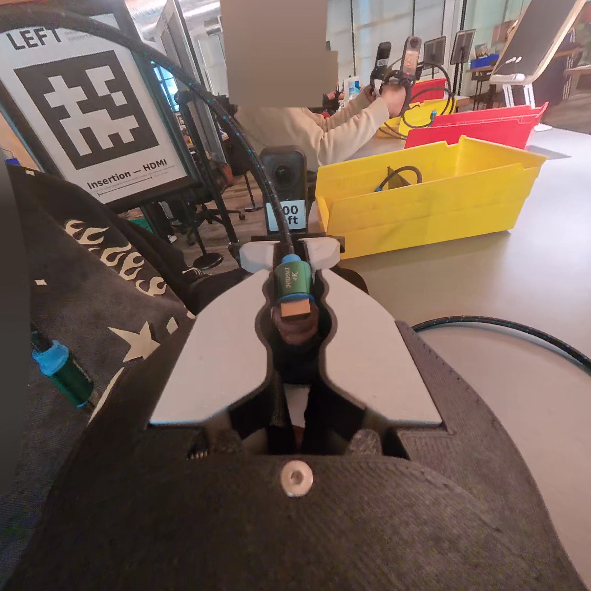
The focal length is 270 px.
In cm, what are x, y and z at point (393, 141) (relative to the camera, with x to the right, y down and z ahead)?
(42.5, -66.9, 116.6)

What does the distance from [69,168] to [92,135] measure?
0.234 feet

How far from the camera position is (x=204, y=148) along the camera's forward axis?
0.779 m

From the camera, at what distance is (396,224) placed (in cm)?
39.4

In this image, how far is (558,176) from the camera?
53.6 centimetres

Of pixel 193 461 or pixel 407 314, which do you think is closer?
pixel 193 461

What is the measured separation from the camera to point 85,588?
1.53 inches

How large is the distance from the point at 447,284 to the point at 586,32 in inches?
246.80

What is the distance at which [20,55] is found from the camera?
16.28 inches

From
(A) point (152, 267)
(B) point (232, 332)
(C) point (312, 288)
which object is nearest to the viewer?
(B) point (232, 332)

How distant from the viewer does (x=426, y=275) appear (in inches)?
14.44

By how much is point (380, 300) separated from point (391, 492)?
311 millimetres

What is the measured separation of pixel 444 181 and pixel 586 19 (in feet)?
20.621

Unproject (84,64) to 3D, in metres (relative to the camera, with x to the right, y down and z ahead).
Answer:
(-0.350, -0.383, 0.447)

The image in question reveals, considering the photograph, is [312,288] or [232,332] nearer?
[232,332]

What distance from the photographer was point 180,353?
81 millimetres

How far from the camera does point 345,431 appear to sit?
0.074 metres

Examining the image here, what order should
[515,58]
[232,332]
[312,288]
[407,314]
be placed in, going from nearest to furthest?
[232,332] < [312,288] < [407,314] < [515,58]

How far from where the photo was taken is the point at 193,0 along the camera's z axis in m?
4.298

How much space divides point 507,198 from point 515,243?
0.210ft

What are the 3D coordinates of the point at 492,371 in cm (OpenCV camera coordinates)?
(17.5, 6.7, 24.2)

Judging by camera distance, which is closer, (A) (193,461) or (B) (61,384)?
(A) (193,461)

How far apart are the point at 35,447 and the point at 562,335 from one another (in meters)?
0.424
